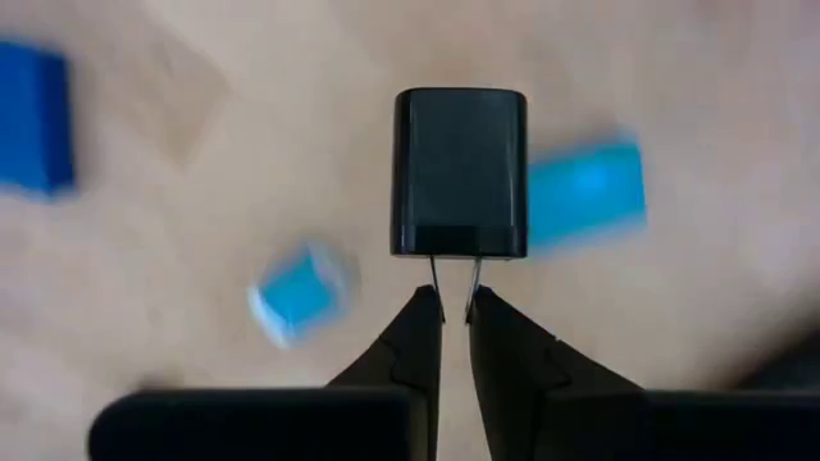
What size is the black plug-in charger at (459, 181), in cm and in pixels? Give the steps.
Real size ≈ 3.6 cm
Opposite edges: (459, 88), (459, 255)
Apparent size = 255 − 88 = 167 px
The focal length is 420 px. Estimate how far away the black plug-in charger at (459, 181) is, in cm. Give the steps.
Distance from the camera = focal length × real size ÷ apparent size = 420 × 3.6 ÷ 167 = 9.1 cm
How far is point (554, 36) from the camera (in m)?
0.160
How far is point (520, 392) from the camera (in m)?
0.065
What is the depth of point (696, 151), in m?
0.176
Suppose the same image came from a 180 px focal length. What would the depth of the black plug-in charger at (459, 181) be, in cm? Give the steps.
Distance from the camera = focal length × real size ÷ apparent size = 180 × 3.6 ÷ 167 = 3.9 cm
